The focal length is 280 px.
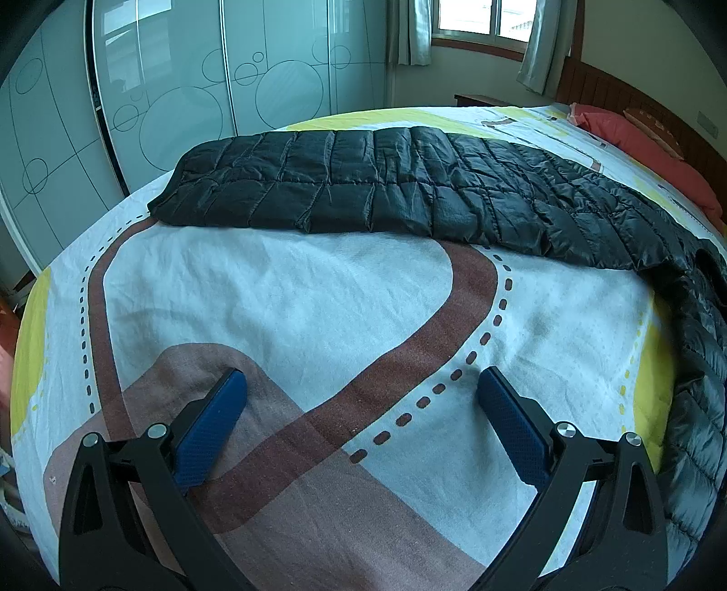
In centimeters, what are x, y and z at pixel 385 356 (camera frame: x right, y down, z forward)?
(0.9, 2.4, 10.9)

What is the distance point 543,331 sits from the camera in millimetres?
114

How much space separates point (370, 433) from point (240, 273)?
0.102 meters

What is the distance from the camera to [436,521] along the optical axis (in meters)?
0.068

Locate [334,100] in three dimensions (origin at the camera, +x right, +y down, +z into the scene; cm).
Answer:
(-22.2, -143.7, 171.4)

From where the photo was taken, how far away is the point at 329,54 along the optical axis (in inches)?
55.31

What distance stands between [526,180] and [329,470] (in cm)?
23.3

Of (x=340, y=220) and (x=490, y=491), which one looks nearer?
(x=490, y=491)

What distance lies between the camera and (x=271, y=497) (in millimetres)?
72

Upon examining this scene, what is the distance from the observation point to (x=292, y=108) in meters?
1.540

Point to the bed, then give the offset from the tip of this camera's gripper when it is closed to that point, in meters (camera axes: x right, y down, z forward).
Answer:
[282,291], offset (-0.039, -0.036, -0.001)

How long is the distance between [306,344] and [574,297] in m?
0.146

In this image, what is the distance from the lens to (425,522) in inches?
2.66

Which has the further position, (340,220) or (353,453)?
(340,220)

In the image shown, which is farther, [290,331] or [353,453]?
[290,331]

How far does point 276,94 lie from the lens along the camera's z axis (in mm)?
1387

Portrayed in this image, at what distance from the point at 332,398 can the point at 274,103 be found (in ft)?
6.267

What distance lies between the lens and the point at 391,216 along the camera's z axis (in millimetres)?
153
